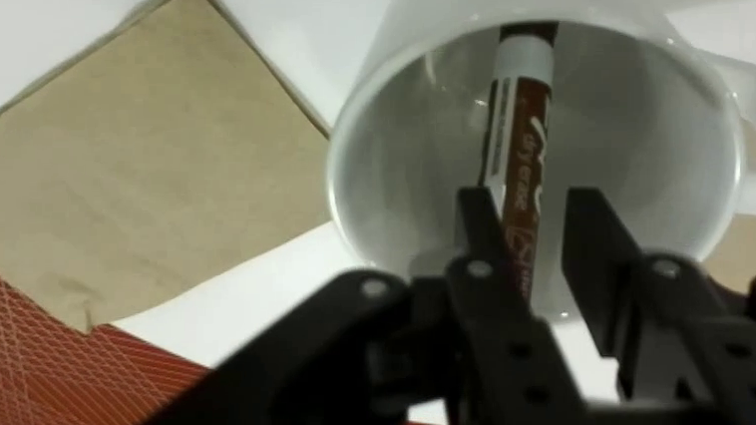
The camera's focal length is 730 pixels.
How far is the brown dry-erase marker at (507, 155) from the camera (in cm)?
18.8
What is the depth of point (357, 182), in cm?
17.7
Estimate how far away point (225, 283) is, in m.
0.326
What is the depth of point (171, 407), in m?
0.093
